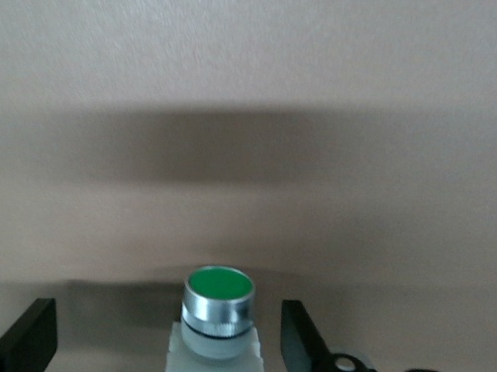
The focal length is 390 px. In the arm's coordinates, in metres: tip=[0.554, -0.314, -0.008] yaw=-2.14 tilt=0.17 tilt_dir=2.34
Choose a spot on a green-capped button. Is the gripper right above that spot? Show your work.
Green-capped button: at (216, 318)
Spot straight below the gripper: (170, 308)
Gap right in the picture: about 0.019 m
Gap up in the picture: about 0.015 m, ignoring height (the point only appears below the landing spot because of the viewpoint)
Picture right, in the arm's axes = (cos(yaw), sin(yaw)) = (cos(-2.14), sin(-2.14)) = (-0.539, -0.842)
Picture up, in the arm's axes = (-sin(yaw), cos(yaw)) = (0.842, -0.539)
Move = gap right * picture right + gap up * picture up = 0.019 * (-0.539, -0.842) + 0.015 * (0.842, -0.539) = (0.002, -0.024) m
Target = tip + move = (0.554, -0.314) + (0.002, -0.024) = (0.556, -0.338) m
Length of the move = sqrt(0.002^2 + (-0.024)^2) = 0.024 m
Lined up (within 0.02 m)? 0.024 >= 0.02, so no
